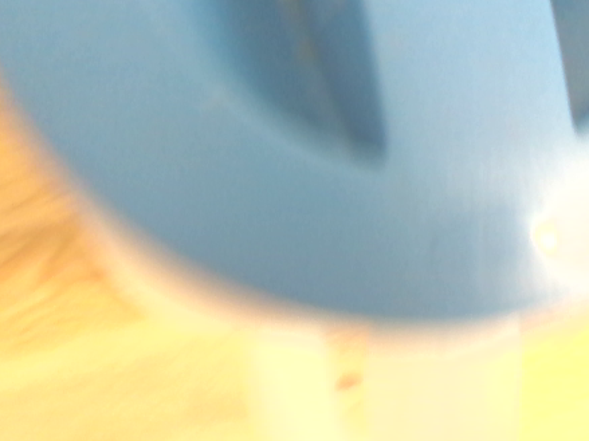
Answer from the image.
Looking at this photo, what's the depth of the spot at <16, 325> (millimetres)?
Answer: 330 millimetres
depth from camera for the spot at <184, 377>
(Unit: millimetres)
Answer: 343 millimetres
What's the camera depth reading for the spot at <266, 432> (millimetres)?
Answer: 348 millimetres
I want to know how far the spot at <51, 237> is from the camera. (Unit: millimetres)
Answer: 337 millimetres
